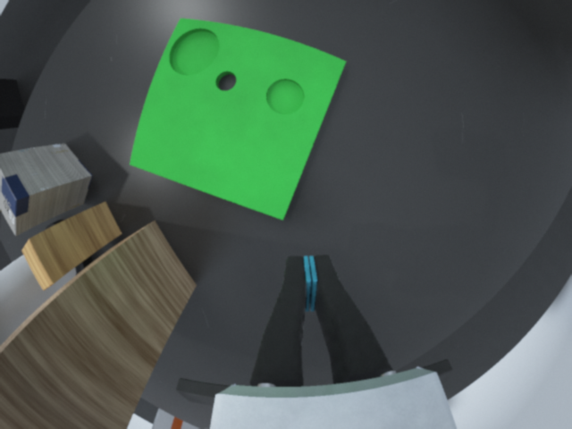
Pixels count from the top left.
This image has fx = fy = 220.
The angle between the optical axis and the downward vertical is 18 degrees.
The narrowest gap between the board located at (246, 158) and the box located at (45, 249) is 6cm.
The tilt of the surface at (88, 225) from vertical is 0 degrees.
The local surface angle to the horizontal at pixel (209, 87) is 0 degrees.
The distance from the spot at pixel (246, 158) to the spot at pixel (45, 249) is 17cm.
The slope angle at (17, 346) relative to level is 90 degrees.
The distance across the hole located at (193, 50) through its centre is 4cm.
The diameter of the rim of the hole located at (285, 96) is 3cm.
